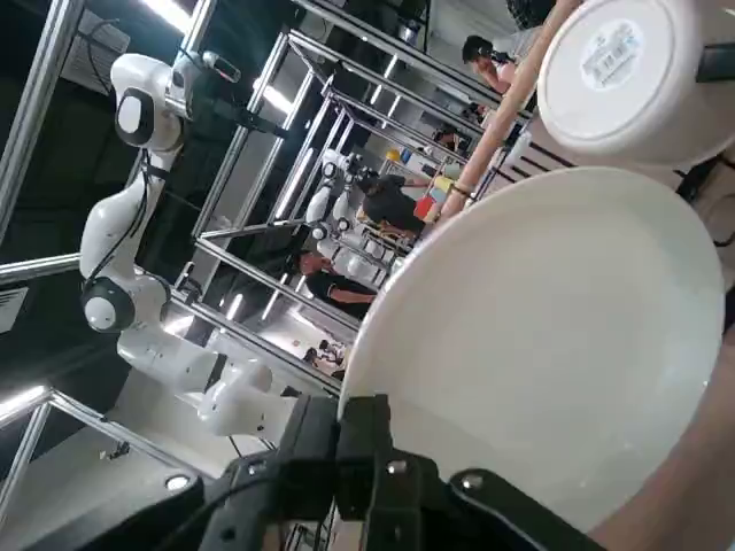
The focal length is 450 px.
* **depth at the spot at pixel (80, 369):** 479 centimeters
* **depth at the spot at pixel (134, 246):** 99 centimeters
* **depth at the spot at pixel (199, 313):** 178 centimeters
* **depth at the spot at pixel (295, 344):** 662 centimeters
